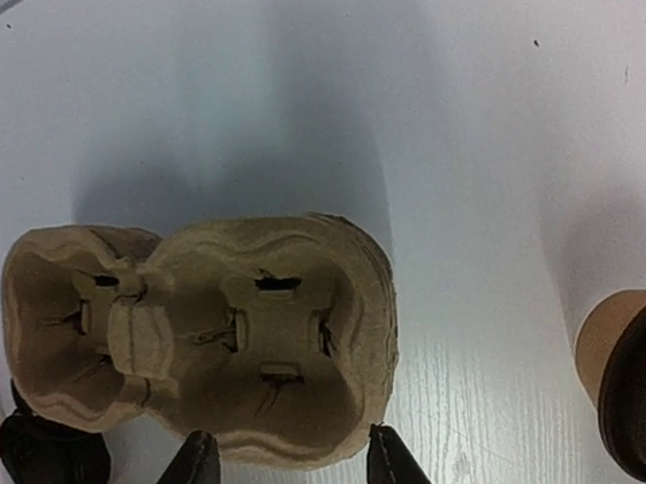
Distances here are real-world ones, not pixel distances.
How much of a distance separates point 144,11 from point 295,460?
12.18 inches

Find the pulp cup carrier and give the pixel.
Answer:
(226, 339)

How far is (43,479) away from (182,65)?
0.325 metres

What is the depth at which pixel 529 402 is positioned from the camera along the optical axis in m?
0.245

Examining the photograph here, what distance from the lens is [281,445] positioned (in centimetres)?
17.5

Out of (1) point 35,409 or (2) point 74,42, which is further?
(2) point 74,42

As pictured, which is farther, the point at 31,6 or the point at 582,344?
the point at 31,6

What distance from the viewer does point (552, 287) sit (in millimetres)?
241

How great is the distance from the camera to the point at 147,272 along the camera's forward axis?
0.620 ft

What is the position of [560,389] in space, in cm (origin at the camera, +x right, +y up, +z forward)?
(14.0, -8.8, 24.1)

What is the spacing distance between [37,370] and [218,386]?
0.115m

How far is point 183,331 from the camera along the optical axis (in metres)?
0.193

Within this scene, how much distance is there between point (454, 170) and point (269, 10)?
0.156 metres

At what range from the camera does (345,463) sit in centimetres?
26.9

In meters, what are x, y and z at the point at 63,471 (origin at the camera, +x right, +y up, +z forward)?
(-0.184, -0.170, 0.271)

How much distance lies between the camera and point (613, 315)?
0.191m

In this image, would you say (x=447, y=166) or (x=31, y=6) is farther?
(x=31, y=6)

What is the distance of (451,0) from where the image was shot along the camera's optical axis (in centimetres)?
24.9
